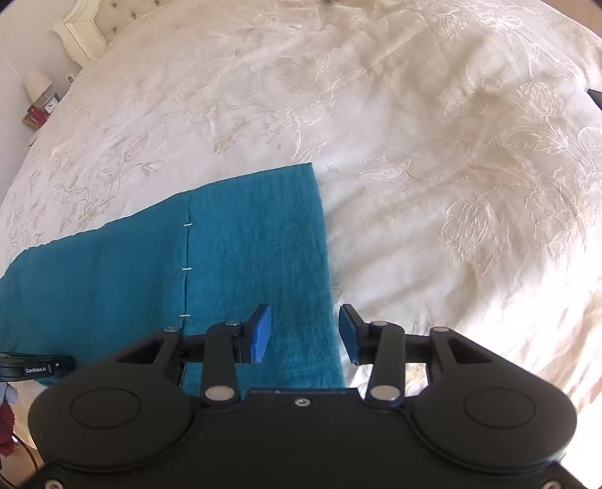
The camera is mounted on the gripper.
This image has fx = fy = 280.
Q1. What's the depth to the bed at [433, 158]? Round it.
A1. about 0.22 m

Q2. What's nearer the camera in this picture, point [184, 353] or point [165, 57]?
A2. point [184, 353]

Q3. Not the pixel distance, the real one: how far is the bed at [433, 158] from point [184, 353]? Round it.
A3. about 0.24 m

